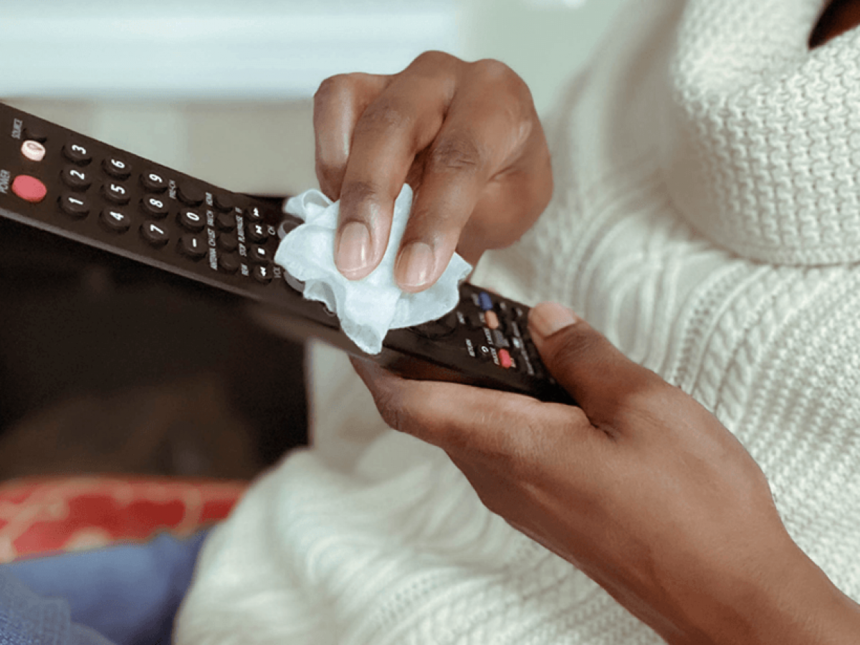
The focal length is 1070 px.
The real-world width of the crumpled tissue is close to 2.1 inches.
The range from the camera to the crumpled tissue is 12.2 inches.
